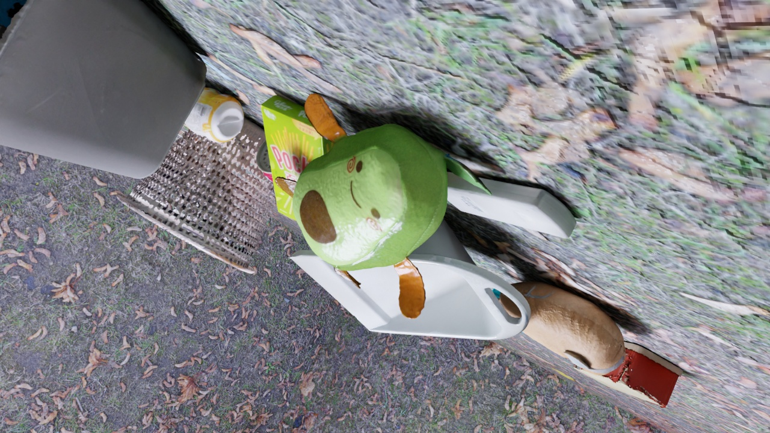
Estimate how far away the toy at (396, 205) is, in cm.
51.3
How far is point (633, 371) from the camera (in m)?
0.836
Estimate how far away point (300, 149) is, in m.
0.606
